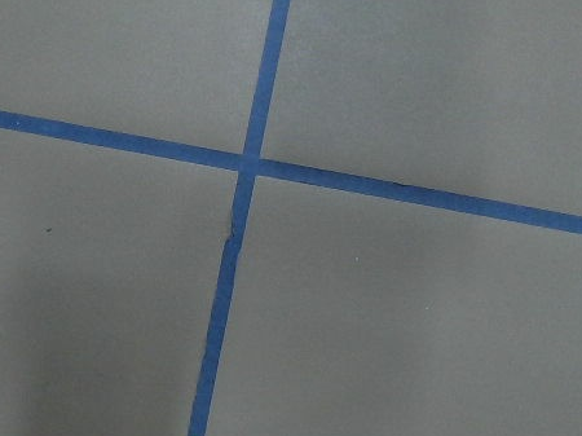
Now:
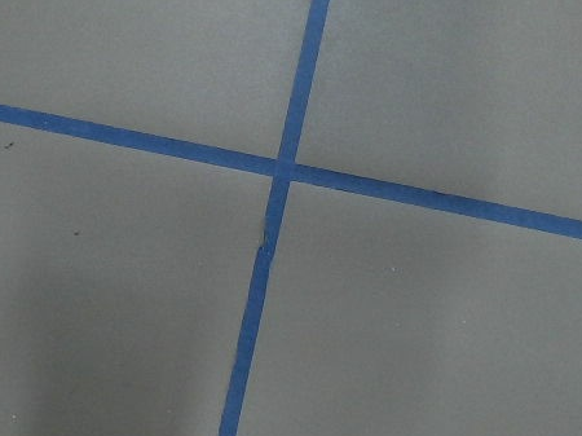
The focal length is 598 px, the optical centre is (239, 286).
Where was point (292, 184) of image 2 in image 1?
[258, 178]
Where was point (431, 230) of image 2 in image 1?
[392, 221]
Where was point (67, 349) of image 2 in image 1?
[41, 343]
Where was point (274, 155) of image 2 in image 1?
[240, 151]
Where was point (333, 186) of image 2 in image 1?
[297, 180]
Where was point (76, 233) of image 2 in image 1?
[49, 229]
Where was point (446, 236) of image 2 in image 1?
[408, 226]
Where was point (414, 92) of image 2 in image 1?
[373, 88]
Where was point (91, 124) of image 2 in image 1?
[61, 124]
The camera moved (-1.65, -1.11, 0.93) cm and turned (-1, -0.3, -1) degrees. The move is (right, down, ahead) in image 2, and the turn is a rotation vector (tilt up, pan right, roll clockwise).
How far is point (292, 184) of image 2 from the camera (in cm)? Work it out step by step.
Same point in image 1: (258, 178)
Lens distortion: small
With the camera's turn undone = (258, 178) rotated by (1, 0.3, 1) degrees = (263, 168)
Disparity in x = 263 - 292 = -29 px
Pixels from centre = 263 - 239 = 24 px
Depth = (focal length · move right - pixels from centre · move ahead) / disparity = (598 · (-1.65) - 24 · 0.93) / (-29) = (-986.7 - 22.32) / (-29) = -1009.02 / (-29) = 34.8 cm
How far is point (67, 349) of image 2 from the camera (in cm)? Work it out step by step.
Same point in image 1: (41, 343)
Lens distortion: small
With the camera's turn undone = (41, 343) rotated by (1, 0.3, 1) degrees = (44, 329)
Disparity in x = 44 - 67 = -23 px
Pixels from centre = 44 - 239 = -195 px
Depth = (focal length · move right - pixels from centre · move ahead) / disparity = (598 · (-1.65) - (-195) · 0.93) / (-23) = (-986.7 - (-181.35)) / (-23) = -805.35 / (-23) = 35.0 cm
